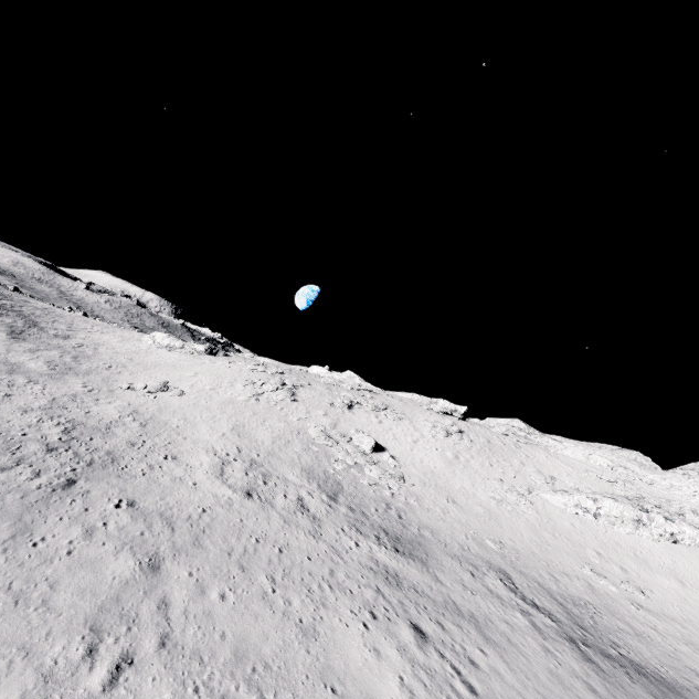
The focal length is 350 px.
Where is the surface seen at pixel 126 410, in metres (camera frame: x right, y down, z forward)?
(-18.08, 5.02, 28.59)

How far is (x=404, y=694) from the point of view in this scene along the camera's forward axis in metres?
10.6

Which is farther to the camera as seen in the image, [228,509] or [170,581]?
[228,509]

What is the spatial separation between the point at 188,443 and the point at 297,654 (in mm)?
17994

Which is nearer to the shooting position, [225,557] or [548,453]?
[225,557]

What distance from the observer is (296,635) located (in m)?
11.6

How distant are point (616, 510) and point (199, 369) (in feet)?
154

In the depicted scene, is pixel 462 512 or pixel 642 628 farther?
pixel 462 512

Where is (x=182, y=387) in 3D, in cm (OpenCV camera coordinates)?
(-1783, 415, 3773)

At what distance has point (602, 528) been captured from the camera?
101 feet

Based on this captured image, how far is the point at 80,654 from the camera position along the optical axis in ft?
29.4

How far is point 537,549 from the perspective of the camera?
85.5 ft

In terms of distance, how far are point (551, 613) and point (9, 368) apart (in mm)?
41989

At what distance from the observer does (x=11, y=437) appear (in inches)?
711

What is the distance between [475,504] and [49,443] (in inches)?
1188

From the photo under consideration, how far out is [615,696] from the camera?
13.6m

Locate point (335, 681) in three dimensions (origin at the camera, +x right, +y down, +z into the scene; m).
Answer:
(-0.42, 9.83, 10.36)

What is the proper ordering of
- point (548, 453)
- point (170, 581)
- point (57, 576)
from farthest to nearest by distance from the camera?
point (548, 453)
point (170, 581)
point (57, 576)

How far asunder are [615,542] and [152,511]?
3446 centimetres

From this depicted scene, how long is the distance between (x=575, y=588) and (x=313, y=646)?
65.3 feet

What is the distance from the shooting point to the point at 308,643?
37.5 feet

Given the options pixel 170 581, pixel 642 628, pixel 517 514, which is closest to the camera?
pixel 170 581

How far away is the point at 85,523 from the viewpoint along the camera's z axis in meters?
13.6
